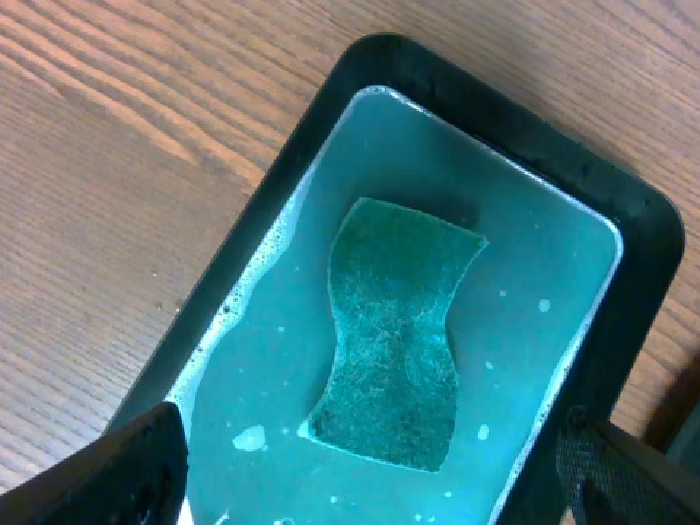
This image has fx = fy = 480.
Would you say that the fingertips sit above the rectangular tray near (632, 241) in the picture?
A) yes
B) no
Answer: B)
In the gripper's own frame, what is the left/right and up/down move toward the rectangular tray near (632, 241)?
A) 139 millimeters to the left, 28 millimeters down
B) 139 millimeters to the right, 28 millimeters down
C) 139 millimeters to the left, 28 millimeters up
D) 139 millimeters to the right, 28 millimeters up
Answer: B)
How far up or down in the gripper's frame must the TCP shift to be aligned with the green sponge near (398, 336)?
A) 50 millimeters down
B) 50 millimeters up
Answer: A)
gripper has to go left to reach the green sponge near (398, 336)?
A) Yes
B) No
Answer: B)
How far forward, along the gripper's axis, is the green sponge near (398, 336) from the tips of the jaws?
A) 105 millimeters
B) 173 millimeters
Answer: A)
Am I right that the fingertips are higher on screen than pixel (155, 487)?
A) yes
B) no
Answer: A)
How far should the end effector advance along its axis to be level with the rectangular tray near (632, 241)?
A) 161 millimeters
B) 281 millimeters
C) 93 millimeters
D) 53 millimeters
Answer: A)
